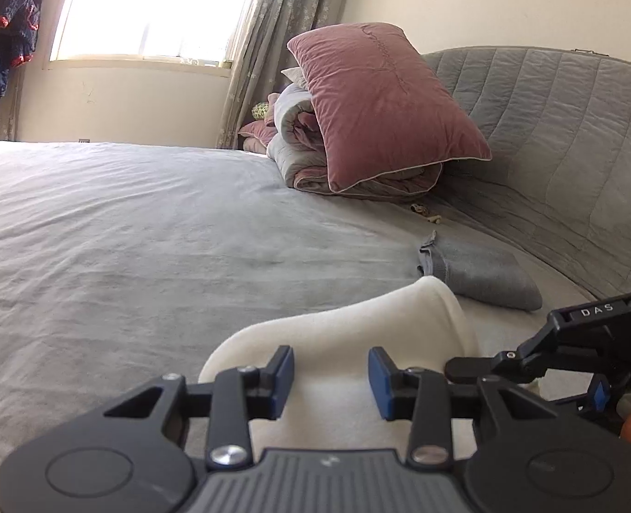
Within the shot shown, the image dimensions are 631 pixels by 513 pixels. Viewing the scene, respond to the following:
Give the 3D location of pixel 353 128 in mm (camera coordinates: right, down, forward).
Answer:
(85, -297, 760)

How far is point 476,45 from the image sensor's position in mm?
1076

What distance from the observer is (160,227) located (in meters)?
0.477

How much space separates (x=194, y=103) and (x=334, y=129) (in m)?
1.776

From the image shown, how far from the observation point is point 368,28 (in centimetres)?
89.7

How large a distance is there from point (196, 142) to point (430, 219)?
1.909 m

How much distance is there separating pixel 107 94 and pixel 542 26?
245.5 cm

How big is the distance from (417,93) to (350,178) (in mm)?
274

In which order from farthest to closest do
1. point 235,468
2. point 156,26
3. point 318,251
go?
point 156,26
point 318,251
point 235,468

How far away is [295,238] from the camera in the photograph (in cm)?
54.7

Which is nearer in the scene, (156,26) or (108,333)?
(108,333)

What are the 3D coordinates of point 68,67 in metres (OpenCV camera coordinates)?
(-1.707, -1.315, 1.634)

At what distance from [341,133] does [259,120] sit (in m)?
1.471

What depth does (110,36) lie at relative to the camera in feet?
5.726

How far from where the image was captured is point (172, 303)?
310 millimetres

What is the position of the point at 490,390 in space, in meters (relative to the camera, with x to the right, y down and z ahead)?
(0.049, 0.037, 0.081)

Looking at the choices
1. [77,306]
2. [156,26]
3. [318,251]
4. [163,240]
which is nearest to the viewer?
[77,306]

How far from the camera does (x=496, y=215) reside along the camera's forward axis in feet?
2.818

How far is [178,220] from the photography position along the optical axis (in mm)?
520

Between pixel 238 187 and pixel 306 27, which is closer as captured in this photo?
pixel 238 187

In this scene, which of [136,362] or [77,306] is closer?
[136,362]

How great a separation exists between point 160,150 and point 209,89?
1261 mm

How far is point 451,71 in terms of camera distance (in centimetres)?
113.0
